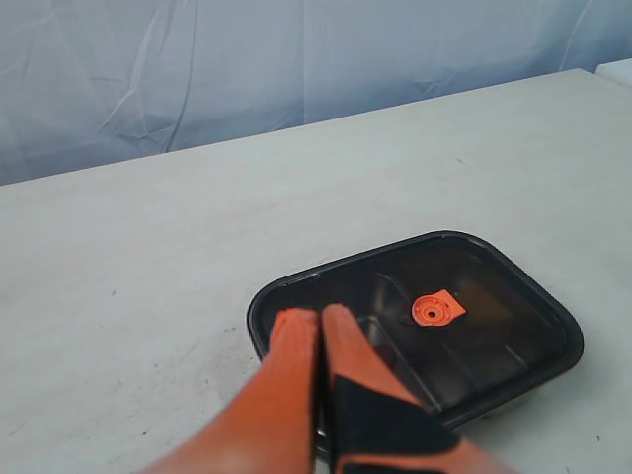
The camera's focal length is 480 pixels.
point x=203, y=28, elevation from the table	5.3in
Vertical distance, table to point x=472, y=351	0.7in
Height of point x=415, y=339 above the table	1.0in
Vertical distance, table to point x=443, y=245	2.2in
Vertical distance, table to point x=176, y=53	4.2in
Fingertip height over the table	9.3in
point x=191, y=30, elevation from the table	5.2in
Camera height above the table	13.1in
